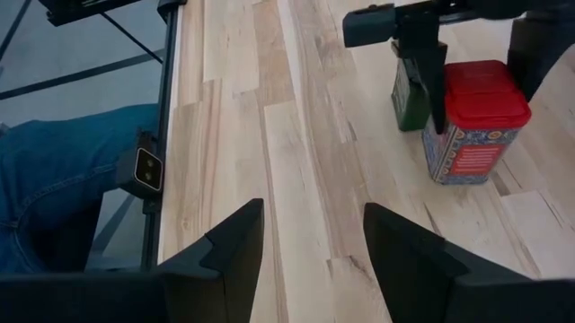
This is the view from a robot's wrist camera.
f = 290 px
To reach the red paprika tin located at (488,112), the hand has to go right.
Along the camera's viewing axis, the red paprika tin is 19.1 centimetres out.
